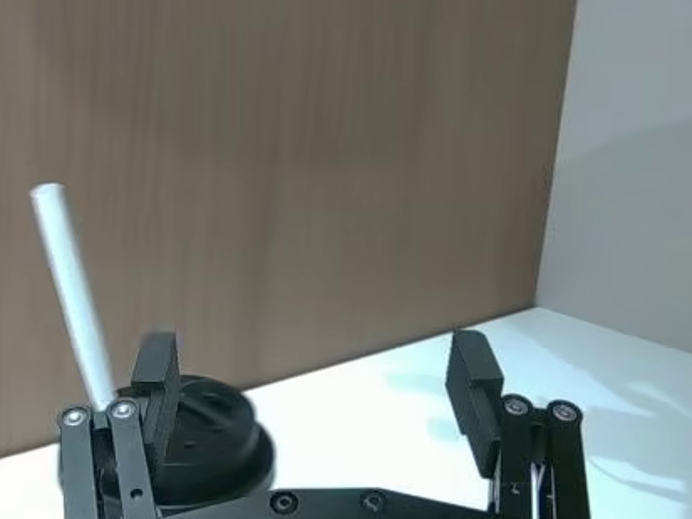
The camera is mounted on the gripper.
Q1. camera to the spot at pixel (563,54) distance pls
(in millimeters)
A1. 725

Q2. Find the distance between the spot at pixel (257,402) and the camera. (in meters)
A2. 0.508

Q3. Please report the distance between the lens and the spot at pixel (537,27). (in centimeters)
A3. 67.8

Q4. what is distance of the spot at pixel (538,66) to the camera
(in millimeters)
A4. 697

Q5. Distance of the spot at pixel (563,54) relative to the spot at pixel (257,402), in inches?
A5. 19.7

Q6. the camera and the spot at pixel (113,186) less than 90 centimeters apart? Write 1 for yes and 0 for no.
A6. 1

